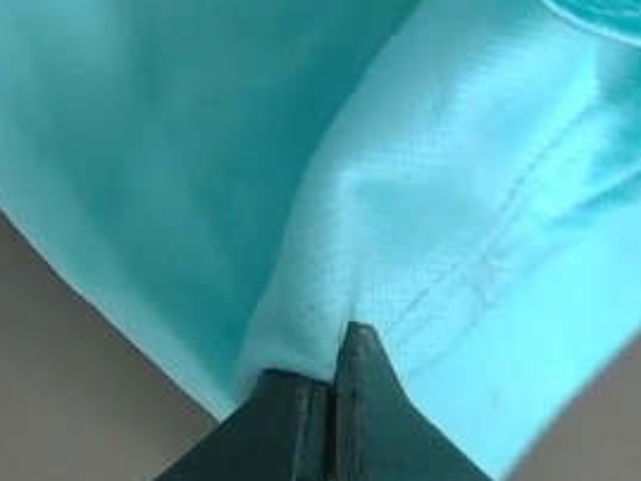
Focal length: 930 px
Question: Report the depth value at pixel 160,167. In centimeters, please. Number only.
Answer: 20.9

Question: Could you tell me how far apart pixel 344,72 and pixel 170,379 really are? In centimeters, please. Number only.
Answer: 8.4

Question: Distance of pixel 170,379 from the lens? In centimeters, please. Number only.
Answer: 22.2

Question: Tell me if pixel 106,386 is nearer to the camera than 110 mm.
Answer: No

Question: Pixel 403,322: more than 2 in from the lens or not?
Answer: Yes

